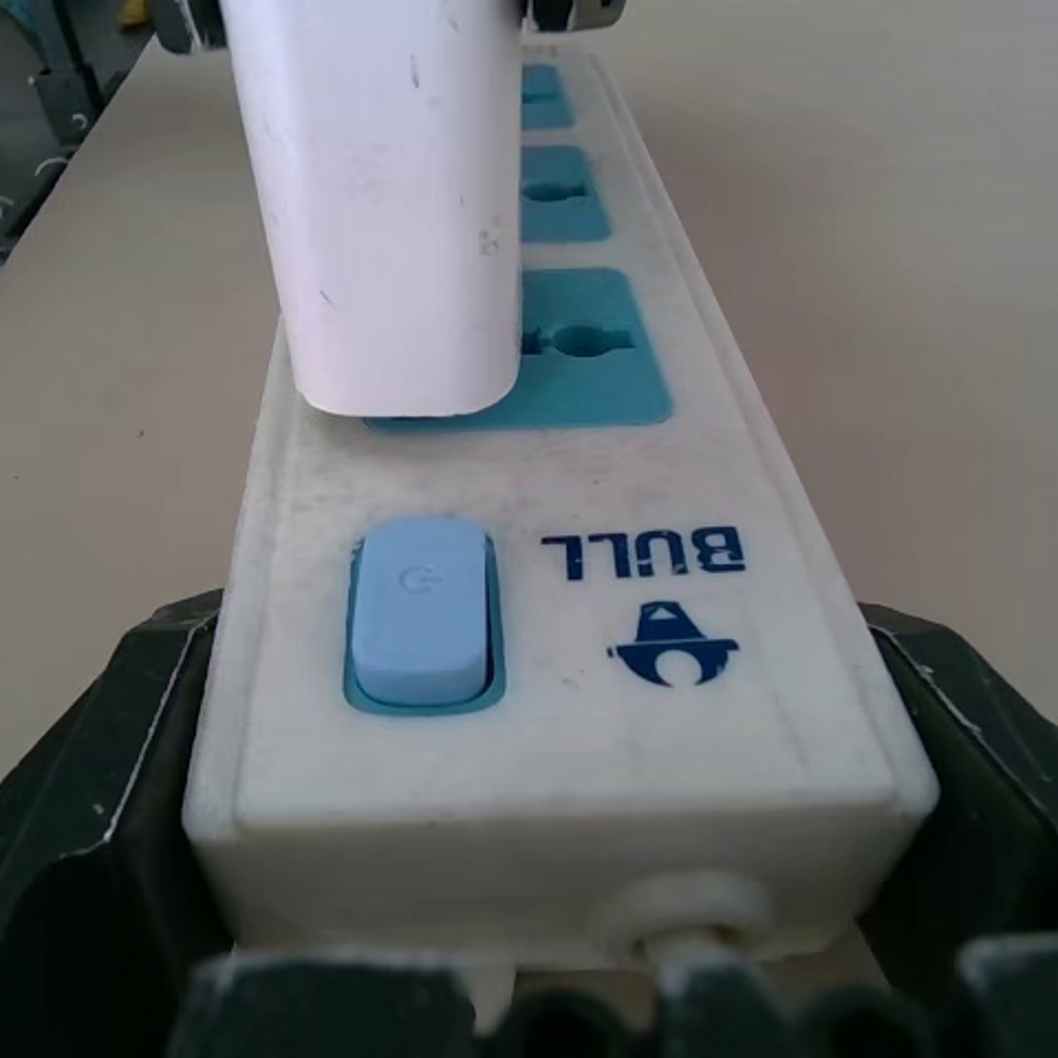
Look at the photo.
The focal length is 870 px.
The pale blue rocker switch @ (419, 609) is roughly 1.1cm across.
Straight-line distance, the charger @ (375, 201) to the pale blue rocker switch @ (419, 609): 3.3cm.
